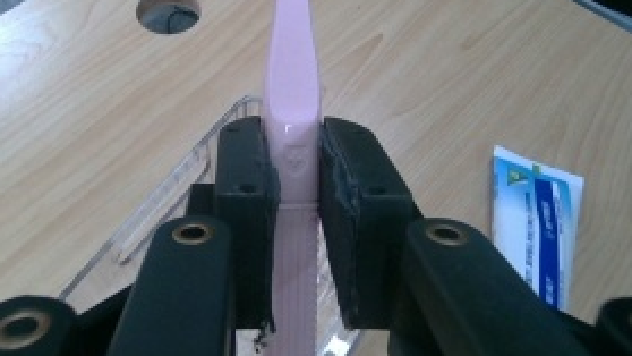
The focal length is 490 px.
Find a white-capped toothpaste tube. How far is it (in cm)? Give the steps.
Position in the image: (537, 191)
Edges: (493, 224), (576, 233)
Span in pixels = sqrt((576 - 493)**2 + (233 - 224)**2) = 83 px
True span ~ 4.8 cm
Depth = focal length * true span / span in pixels = 490 * 4.8 / 83 = 28.3 cm
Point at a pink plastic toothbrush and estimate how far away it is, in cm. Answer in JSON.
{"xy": [291, 85], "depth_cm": 10.3}
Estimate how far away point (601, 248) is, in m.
0.303
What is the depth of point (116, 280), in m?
0.275
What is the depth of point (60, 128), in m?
0.321
